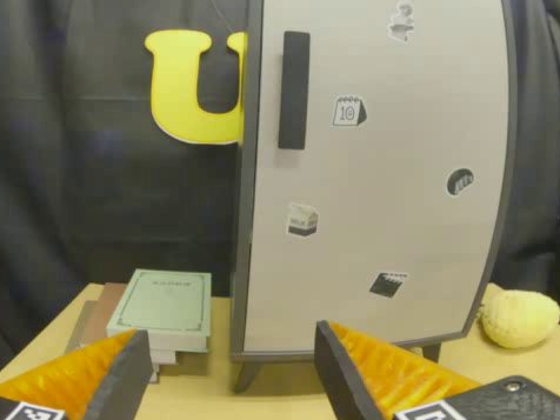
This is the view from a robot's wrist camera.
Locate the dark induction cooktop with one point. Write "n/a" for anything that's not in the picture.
n/a
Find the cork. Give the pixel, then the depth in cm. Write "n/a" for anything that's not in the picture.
n/a
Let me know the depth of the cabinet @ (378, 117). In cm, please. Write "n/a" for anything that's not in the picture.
45
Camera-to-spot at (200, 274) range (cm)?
83
